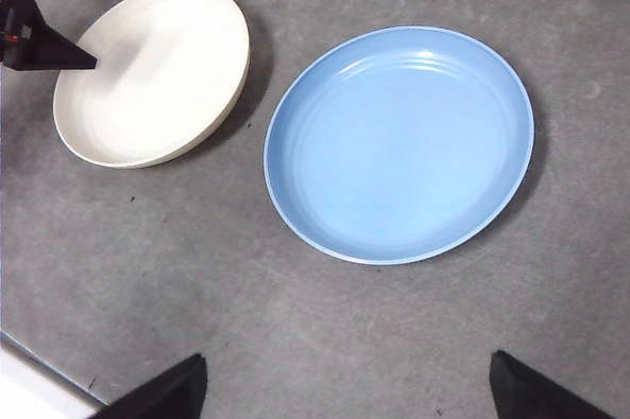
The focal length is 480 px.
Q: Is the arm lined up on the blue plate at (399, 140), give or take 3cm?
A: no
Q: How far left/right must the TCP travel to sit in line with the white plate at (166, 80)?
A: left by 17.1cm
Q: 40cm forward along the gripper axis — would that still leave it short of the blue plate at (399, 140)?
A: no
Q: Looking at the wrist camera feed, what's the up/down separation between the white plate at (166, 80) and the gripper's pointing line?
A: up by 6.0cm
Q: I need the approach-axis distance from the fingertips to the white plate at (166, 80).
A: 37.6cm
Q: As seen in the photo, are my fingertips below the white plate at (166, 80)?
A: yes
